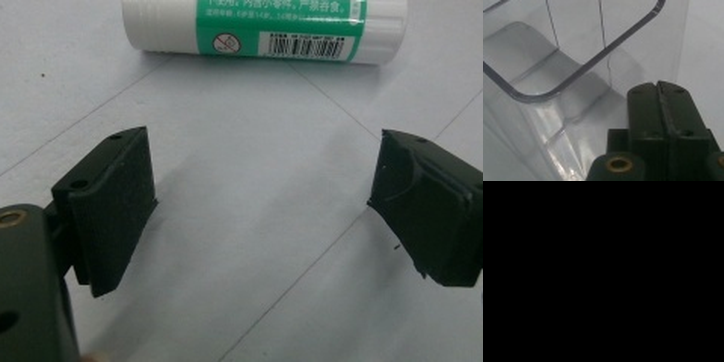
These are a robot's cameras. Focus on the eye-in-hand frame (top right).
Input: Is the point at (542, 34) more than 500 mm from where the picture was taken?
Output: no
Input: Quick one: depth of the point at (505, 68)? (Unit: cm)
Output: 19.8 cm
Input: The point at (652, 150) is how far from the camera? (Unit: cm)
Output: 7.7 cm
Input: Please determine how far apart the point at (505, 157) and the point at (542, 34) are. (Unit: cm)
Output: 8.3 cm
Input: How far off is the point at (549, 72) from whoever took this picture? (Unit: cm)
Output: 19.2 cm
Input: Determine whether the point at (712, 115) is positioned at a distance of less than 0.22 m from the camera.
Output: yes
